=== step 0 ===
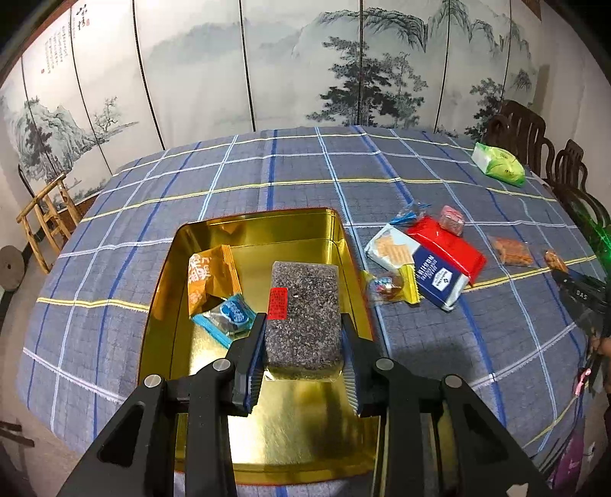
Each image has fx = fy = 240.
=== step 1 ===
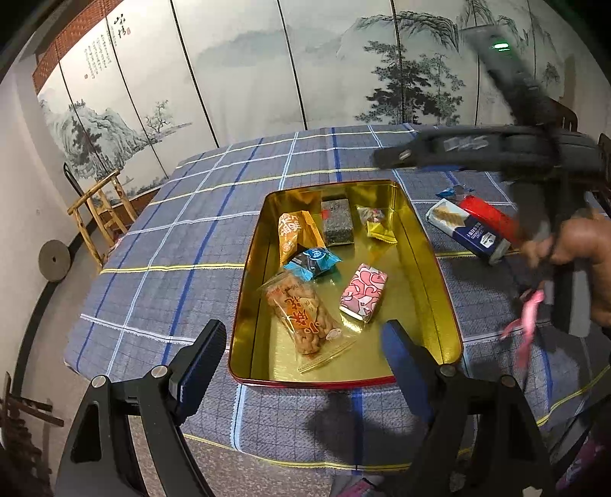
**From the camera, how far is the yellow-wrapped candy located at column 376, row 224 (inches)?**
10.4

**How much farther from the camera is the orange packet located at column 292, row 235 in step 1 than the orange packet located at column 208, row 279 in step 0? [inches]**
2.2

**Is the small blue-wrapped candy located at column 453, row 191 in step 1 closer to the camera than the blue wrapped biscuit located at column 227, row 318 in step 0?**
no

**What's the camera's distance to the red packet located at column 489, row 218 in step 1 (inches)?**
10.0

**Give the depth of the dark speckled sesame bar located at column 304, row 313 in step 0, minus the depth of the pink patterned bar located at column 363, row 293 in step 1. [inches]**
-4.0

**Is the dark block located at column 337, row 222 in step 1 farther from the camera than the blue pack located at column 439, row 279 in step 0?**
yes

